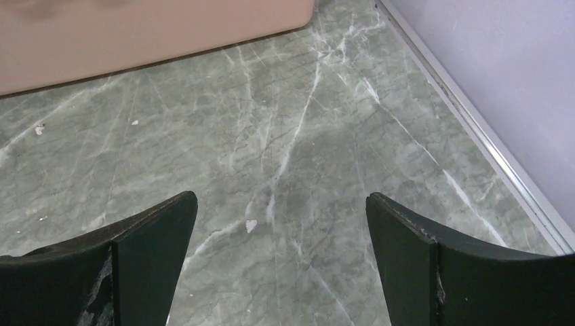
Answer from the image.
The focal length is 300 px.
Prompt: Compare the surface at [180, 35] with the surface at [49, 181]: which one is closer to the camera?
Response: The surface at [49, 181]

Prompt: Along the viewing direction, how far away is the surface at [166, 278]?
Response: Roughly 113 millimetres

Prompt: Next, the distance between the surface at [180, 35] and the surface at [49, 181].
Response: Roughly 154 millimetres

